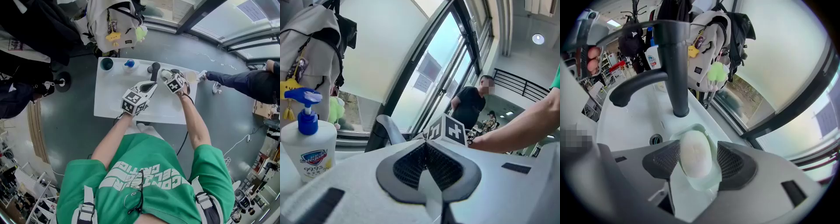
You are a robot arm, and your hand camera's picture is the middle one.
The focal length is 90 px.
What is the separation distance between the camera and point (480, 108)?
1054 mm

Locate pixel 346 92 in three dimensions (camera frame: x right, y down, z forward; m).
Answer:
(-0.723, -0.167, 0.704)

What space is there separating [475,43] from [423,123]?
7.166ft

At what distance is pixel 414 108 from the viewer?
56.89 inches

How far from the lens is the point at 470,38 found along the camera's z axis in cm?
124.6

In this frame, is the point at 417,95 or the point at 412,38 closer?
the point at 412,38

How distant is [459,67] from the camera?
5.308ft

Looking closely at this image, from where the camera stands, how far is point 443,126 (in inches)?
6.44

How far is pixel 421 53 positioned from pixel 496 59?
404.1 cm

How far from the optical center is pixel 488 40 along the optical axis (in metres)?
2.166

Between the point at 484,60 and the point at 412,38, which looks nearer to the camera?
the point at 412,38

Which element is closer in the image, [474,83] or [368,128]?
[368,128]

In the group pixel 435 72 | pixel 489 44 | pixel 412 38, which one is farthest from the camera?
pixel 489 44

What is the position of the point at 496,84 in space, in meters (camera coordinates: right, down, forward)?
(3.396, -1.085, 2.926)

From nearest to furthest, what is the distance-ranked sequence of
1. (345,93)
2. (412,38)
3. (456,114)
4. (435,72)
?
1. (345,93)
2. (412,38)
3. (456,114)
4. (435,72)

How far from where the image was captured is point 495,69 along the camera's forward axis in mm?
2945

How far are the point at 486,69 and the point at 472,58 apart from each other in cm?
116.1

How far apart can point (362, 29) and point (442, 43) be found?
1.076 m

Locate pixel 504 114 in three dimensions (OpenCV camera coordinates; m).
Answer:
(5.291, 0.389, 4.173)

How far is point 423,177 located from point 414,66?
100.8cm

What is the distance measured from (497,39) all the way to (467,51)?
2623 millimetres

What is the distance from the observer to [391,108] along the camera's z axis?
107.2 centimetres

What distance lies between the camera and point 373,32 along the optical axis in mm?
541
